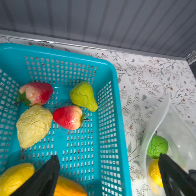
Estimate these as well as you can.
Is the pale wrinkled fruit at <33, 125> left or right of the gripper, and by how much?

Left: 15.2 centimeters.

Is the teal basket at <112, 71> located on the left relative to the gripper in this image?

No.

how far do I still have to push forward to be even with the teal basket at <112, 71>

About 22.8 centimeters.

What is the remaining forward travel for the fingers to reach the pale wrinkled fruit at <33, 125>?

About 11.8 centimeters.

